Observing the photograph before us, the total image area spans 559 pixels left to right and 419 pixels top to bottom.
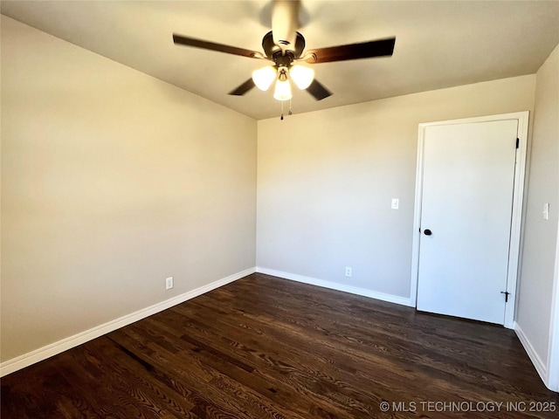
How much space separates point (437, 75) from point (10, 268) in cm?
384

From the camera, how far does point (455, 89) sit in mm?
2615

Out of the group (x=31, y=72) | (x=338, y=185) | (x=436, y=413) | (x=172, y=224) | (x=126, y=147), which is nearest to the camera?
(x=436, y=413)

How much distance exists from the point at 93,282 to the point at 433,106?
379 cm

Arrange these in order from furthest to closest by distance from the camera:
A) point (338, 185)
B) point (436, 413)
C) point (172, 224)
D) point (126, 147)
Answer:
point (338, 185), point (172, 224), point (126, 147), point (436, 413)

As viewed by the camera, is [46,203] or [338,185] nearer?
[46,203]

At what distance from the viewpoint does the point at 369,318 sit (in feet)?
8.66

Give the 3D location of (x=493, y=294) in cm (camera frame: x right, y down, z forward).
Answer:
(215, 86, 251)

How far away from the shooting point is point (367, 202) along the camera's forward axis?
3.14 meters

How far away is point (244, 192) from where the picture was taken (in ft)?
12.6

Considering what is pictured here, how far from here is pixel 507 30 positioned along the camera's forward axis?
1.71 meters

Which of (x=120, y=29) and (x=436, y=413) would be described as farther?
(x=120, y=29)

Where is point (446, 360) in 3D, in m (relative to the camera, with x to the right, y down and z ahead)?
(1.33, 1.20, 1.99)

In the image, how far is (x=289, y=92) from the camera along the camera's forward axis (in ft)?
5.79

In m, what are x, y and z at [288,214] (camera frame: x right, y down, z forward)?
(0.14, 0.07, 3.78)

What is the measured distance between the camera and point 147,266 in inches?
103

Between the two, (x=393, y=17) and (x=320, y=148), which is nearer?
(x=393, y=17)

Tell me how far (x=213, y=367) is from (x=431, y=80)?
3233 mm

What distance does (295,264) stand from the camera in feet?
12.3

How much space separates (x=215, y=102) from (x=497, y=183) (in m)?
3.26

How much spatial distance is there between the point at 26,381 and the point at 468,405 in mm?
2926

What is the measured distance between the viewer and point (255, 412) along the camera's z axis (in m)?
1.50

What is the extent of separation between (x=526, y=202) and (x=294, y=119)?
108 inches
